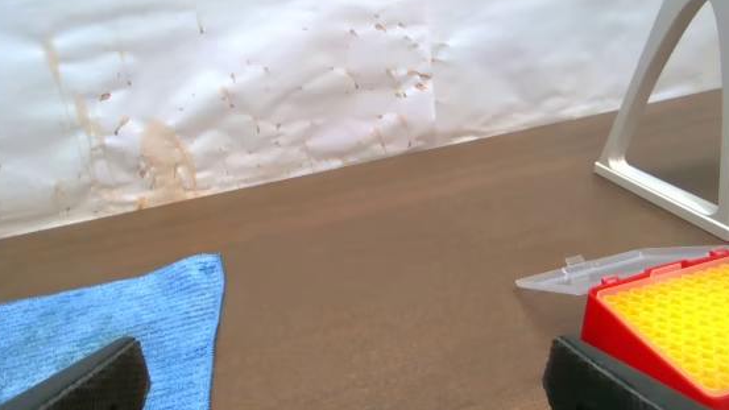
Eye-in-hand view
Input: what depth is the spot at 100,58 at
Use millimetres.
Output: Roughly 496 millimetres from the viewpoint.
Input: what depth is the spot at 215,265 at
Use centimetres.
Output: Roughly 42.3 centimetres from the viewpoint.
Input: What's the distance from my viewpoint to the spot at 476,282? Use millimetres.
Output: I'd estimate 378 millimetres.
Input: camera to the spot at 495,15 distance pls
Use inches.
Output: Somewhere near 23.8 inches.
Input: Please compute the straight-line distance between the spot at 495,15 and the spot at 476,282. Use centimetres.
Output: My estimate is 40.9 centimetres.
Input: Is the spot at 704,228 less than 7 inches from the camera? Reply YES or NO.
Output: NO
